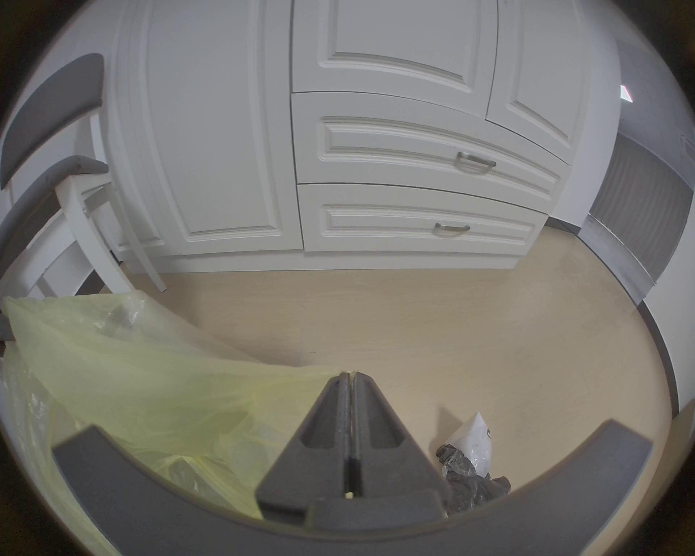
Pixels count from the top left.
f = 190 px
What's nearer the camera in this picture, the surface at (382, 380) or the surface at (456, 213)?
The nearer to the camera, of the surface at (382, 380) and the surface at (456, 213), is the surface at (382, 380).

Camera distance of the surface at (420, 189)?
The surface at (420, 189) has a depth from the camera of 39.2 cm.

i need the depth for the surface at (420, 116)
The surface at (420, 116) sits 27.8 cm from the camera.

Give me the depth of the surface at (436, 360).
From the look of it, the surface at (436, 360) is 37.2 cm from the camera.

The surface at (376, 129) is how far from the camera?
The surface at (376, 129) is at a depth of 30.0 cm.

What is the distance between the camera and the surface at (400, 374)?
Looking through the camera, the surface at (400, 374) is about 35.3 cm away.

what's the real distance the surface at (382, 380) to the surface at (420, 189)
Between the surface at (382, 380) and the surface at (420, 189), the distance is 42.1 cm.

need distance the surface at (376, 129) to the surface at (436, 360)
The surface at (436, 360) lies at a distance from the surface at (376, 129) of about 49.3 cm.

